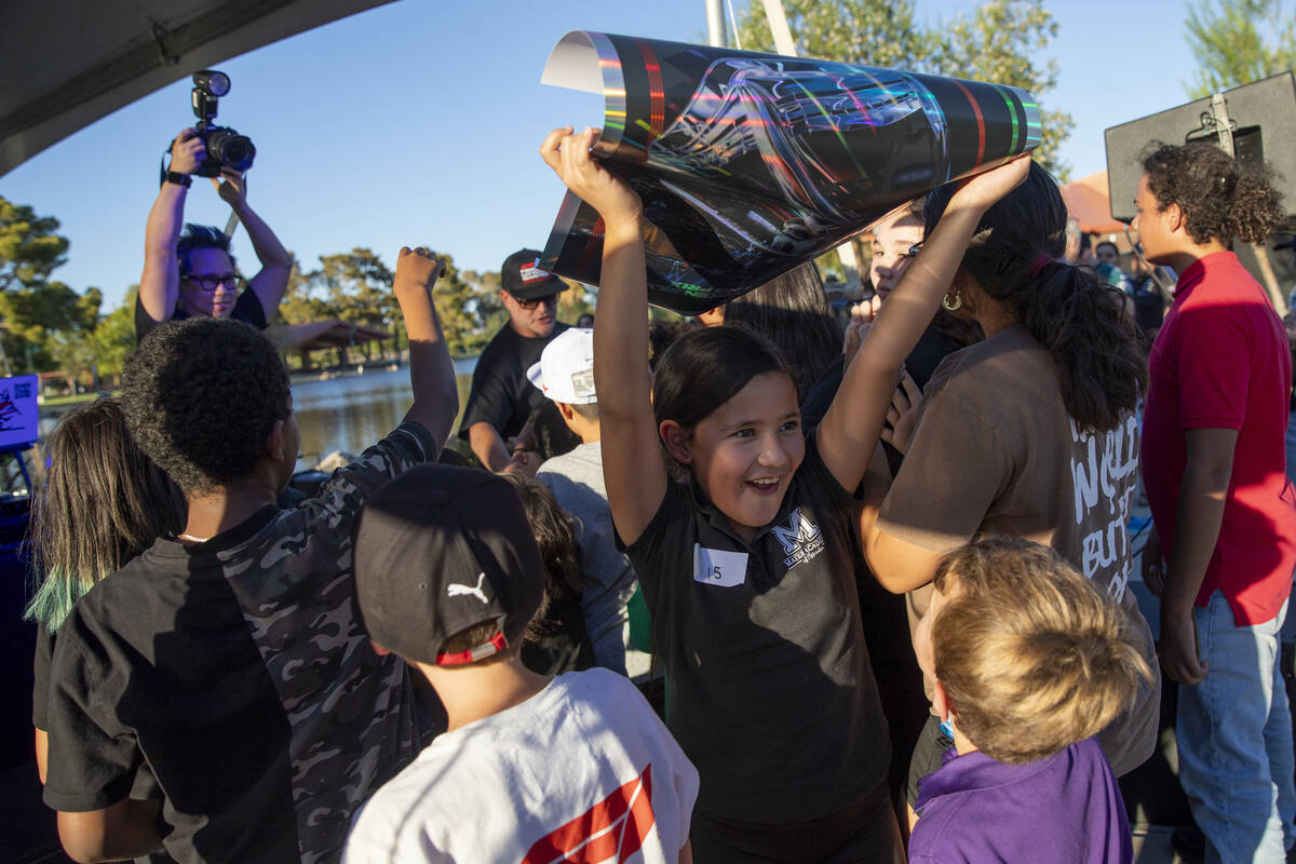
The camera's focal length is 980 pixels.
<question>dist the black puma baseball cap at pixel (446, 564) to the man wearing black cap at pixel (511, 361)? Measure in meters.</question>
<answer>1.97 metres</answer>
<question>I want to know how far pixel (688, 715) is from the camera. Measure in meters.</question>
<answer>1.28 metres</answer>
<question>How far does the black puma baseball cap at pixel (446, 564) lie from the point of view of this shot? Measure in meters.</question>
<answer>0.92 metres</answer>
